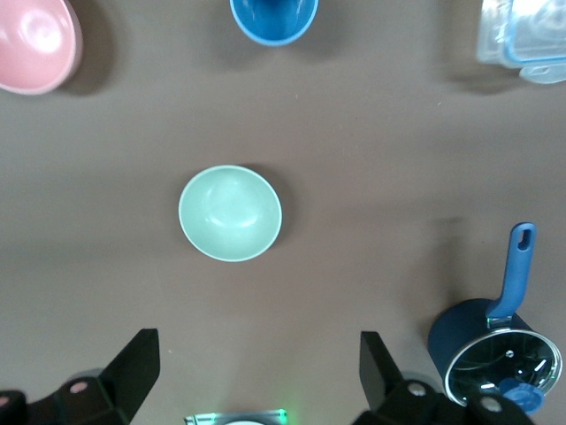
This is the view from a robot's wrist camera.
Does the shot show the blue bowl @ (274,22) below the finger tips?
no
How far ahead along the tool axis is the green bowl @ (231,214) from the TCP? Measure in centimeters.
34.7 cm
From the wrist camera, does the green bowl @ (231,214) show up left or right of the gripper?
left
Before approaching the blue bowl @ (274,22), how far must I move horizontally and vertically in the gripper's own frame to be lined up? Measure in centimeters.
0.1 cm to the right / 26.1 cm up
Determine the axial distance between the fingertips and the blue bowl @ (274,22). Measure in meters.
0.280 m
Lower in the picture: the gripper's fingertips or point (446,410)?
point (446,410)
